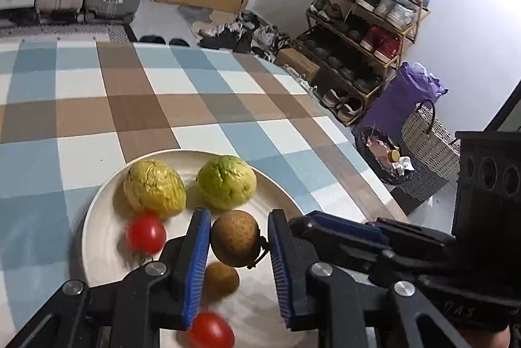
| the green-yellow fruit at 154,188 width, estimated | 2 inches. |
| front-most of the woven basket at 426,137, the cream plate at 251,314 | The cream plate. |
| depth reading for the green-yellow fruit at 154,188 | 8 inches. |
